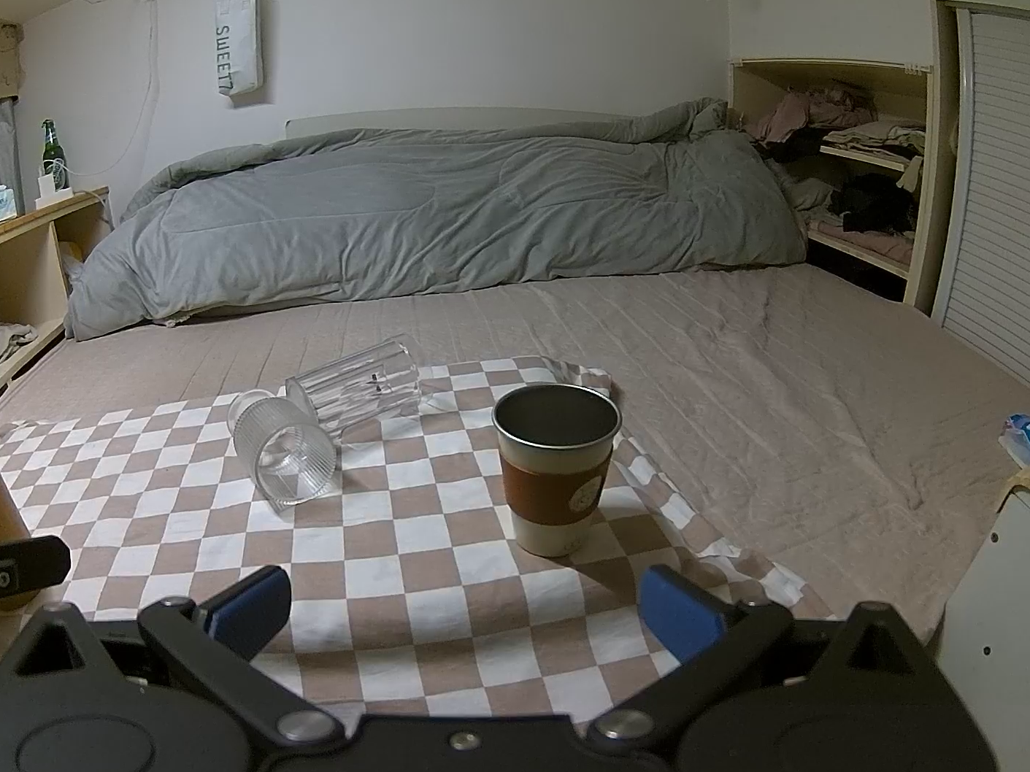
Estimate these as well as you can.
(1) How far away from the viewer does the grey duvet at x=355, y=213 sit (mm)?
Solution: 1099
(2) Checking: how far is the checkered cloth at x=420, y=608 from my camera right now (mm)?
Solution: 343
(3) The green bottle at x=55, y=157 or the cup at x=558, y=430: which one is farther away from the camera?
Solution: green bottle
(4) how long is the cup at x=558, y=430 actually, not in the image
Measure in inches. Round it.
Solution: 5
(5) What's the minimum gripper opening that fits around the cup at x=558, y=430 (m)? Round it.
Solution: 0.07
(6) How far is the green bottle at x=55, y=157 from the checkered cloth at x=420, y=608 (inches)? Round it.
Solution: 63
